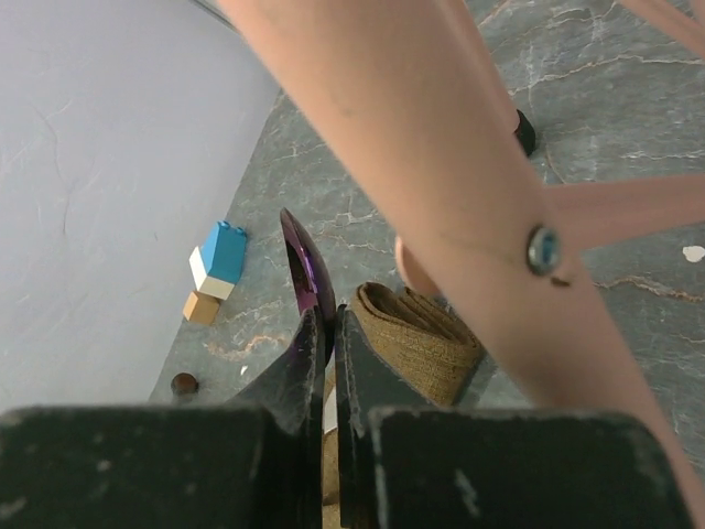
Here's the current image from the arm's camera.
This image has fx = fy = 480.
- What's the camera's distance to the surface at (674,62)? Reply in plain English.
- 20.4 centimetres from the camera.
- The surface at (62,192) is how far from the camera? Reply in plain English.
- About 52.3 centimetres from the camera.
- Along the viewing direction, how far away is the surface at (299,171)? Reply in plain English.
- 44.5 centimetres.
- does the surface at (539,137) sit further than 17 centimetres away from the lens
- Yes
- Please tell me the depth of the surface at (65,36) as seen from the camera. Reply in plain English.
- I'd estimate 49.1 centimetres.
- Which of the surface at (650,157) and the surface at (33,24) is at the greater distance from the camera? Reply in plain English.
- Farther: the surface at (33,24)
